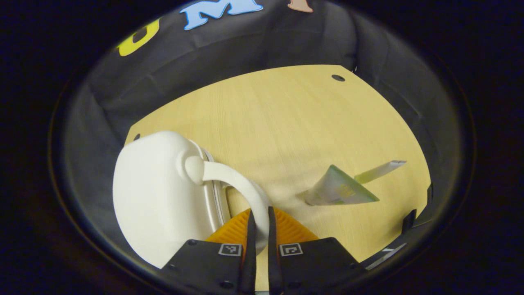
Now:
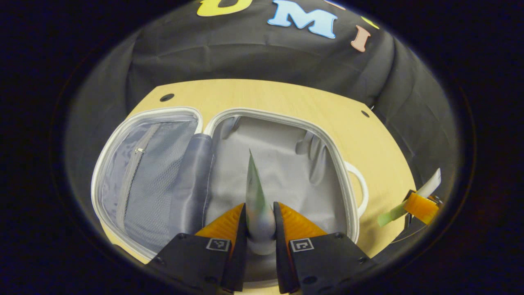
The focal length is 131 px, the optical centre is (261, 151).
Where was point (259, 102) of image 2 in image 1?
[193, 116]
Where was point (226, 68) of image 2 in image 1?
[178, 84]
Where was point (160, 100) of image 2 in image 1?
[134, 140]
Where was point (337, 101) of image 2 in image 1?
[295, 75]
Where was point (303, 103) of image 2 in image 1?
[239, 97]
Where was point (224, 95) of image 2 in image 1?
[169, 120]
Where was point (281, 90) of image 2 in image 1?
[220, 90]
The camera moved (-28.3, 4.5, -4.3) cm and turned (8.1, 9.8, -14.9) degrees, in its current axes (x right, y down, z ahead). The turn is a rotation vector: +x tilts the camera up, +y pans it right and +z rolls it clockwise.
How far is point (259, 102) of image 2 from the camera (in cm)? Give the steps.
Same point in image 1: (193, 116)
Lens distortion: too large to triangulate
Depth by eye ≈ 45.1 cm
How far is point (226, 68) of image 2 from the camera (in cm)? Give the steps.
Same point in image 1: (178, 84)
Lens distortion: too large to triangulate
Depth by eye ≈ 62.3 cm
